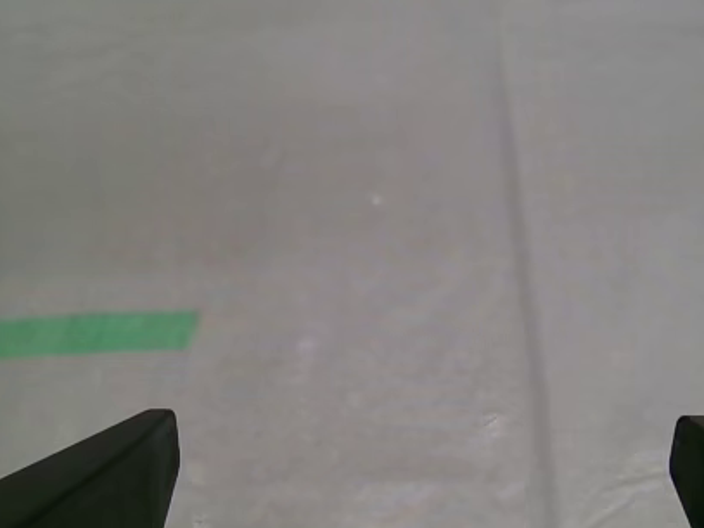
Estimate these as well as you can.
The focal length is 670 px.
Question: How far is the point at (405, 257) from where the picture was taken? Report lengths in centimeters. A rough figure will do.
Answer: Approximately 33 cm.

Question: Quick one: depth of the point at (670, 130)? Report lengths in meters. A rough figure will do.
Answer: 0.35 m.

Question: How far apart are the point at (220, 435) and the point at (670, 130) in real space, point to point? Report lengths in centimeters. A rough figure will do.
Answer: It comes to 28 cm.

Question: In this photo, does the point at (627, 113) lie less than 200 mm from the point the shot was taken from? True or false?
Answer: false

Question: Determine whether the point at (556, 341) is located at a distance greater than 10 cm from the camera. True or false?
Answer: true

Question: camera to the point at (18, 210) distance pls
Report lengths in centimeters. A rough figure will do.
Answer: I'd estimate 34 cm.

